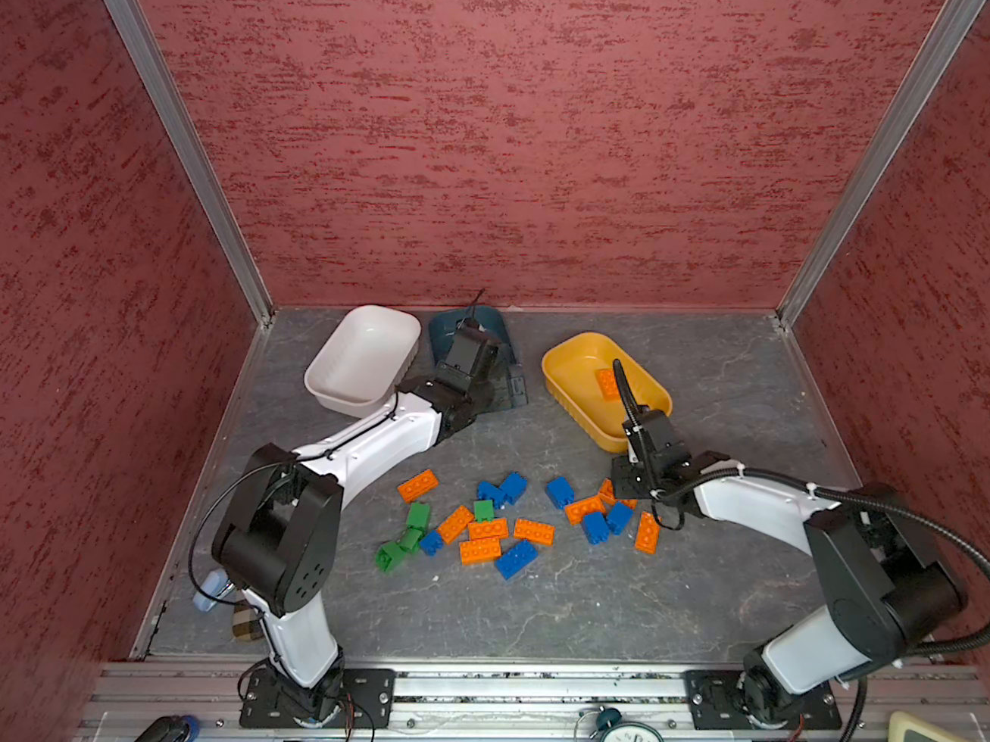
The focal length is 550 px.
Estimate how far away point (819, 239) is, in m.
1.107
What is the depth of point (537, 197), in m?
1.038
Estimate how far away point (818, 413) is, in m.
1.121
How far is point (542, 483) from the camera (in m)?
0.968
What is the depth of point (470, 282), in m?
1.216
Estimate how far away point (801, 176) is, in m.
1.014
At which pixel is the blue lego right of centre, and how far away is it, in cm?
(560, 489), 97.4 cm
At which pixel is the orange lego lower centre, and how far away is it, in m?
(471, 553), 0.873 m
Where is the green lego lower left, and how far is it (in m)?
(388, 554), 0.863 m
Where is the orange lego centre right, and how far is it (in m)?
(543, 534), 0.902 m
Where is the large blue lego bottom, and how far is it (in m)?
(511, 564), 0.866 m
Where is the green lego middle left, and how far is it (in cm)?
(407, 542), 89.1 cm
